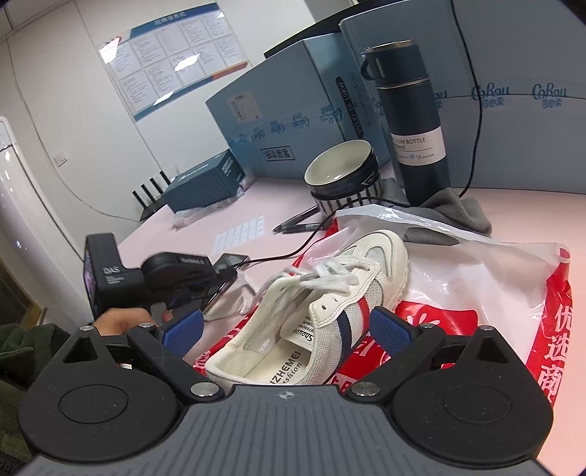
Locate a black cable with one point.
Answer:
[293,253]

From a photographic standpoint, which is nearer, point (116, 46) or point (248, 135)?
point (248, 135)

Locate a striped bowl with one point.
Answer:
(347, 201)

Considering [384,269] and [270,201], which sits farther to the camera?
[270,201]

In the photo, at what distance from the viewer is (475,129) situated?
27.3 cm

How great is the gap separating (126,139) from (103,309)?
197.2 cm

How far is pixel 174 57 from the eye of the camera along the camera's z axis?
5.727ft

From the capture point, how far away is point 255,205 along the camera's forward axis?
62.7cm

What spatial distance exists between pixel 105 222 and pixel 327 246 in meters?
1.916

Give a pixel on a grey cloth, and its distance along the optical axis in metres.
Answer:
(451,215), 0.254 metres

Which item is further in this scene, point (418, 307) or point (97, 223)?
point (97, 223)

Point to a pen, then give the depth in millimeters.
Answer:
(295,228), 448 millimeters

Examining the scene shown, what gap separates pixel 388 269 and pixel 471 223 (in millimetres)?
112

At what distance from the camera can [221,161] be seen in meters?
0.682

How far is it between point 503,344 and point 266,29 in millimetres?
3096

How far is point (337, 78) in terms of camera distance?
398mm

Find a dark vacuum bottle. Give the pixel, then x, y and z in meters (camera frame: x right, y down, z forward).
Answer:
[410, 121], at (0.142, -0.137, 0.259)

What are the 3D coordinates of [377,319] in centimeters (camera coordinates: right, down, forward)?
(4.6, 3.7, 12.5)

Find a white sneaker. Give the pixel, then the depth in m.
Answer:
(329, 293), 0.214 m

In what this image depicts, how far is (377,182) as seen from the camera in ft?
1.228

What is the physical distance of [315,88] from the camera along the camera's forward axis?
15.97 inches

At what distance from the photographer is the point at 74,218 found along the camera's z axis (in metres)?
1.530

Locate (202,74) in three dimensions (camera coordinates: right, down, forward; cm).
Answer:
(-68.8, -144.8, 193.9)
